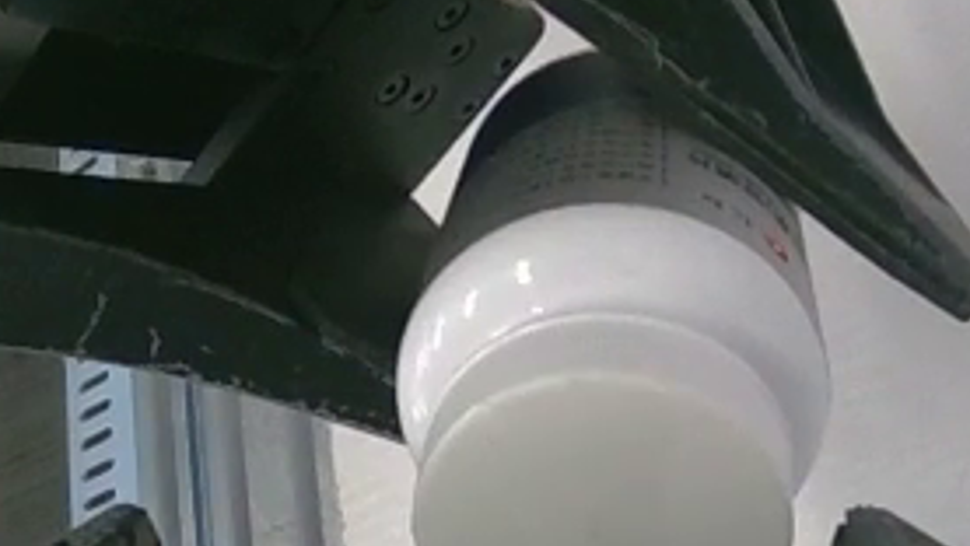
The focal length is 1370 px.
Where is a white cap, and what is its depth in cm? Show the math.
Location: (604, 495)
Endpoints: (414, 495), (789, 495)
Span in the image = 789 - 414 = 375 px
Actual span ≈ 3.8 cm
Distance from the camera = focal length * actual span / span in the image = 1370 * 3.8 / 375 = 13.9 cm
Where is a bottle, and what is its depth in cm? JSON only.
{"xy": [614, 355], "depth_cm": 13.3}
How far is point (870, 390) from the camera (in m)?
0.316
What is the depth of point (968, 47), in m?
0.318
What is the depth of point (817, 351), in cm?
15.3
